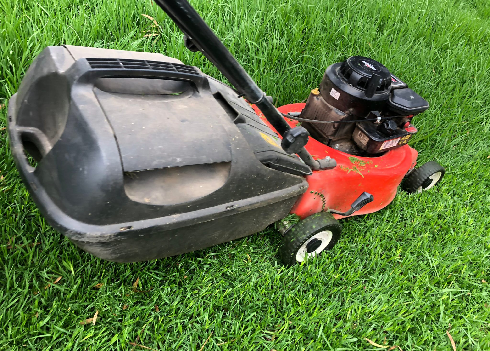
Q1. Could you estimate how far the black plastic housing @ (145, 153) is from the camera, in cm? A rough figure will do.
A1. 81 cm.

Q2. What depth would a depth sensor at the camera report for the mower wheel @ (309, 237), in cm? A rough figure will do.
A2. 113 cm.

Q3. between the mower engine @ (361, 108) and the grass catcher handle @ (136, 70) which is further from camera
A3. The mower engine.

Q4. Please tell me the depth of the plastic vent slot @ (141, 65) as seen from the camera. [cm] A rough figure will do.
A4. 90 cm.

